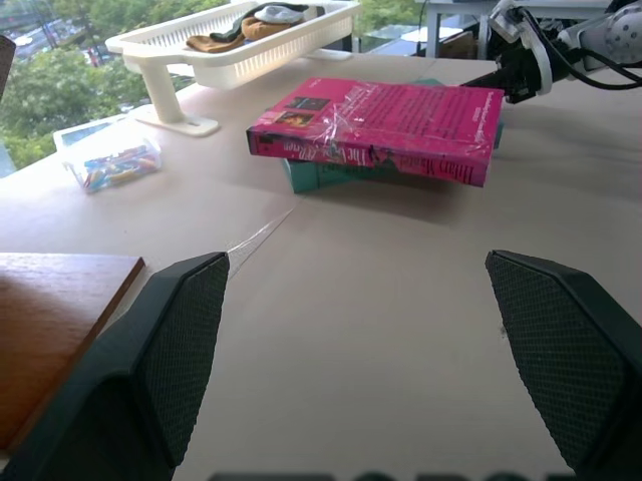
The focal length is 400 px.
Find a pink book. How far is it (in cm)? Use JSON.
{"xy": [435, 130], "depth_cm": 34.8}
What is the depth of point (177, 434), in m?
0.068
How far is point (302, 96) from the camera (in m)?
0.433
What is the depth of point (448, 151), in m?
0.317
